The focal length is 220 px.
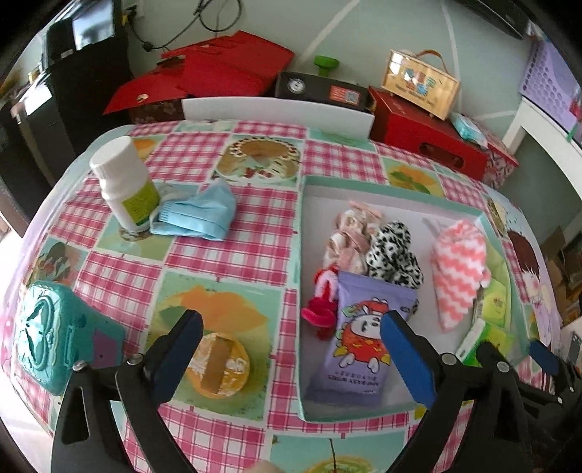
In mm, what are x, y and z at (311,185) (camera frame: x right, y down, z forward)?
(24, -71, 238)

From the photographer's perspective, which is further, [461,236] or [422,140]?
[422,140]

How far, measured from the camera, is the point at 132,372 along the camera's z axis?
0.06 m

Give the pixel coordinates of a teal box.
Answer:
(51,335)

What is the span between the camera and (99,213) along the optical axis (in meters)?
0.23

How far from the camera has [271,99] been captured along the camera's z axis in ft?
1.19

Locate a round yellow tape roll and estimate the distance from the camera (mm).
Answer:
(218,364), 142 mm

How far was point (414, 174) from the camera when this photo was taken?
0.32 m

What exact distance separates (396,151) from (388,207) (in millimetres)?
172

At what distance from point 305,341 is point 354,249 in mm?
89

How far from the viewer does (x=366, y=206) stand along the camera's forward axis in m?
0.23

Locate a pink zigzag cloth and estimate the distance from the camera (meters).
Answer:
(460,269), 0.177 meters

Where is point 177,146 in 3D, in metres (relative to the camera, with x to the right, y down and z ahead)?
(-0.184, -0.169, 0.304)

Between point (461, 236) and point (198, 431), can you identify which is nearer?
point (198, 431)

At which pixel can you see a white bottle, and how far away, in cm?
(126, 186), 16.5 cm

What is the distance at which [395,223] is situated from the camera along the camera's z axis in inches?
7.07

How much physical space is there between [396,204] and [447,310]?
143mm

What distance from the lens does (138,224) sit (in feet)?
0.67

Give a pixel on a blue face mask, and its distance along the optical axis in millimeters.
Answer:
(198, 215), 205 millimeters

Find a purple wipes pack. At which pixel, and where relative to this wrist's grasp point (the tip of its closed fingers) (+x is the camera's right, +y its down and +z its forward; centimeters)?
(364, 346), offset (5.2, 3.2, 0.8)

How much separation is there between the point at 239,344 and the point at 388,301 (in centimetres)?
11.2

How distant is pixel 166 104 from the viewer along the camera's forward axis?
0.47m
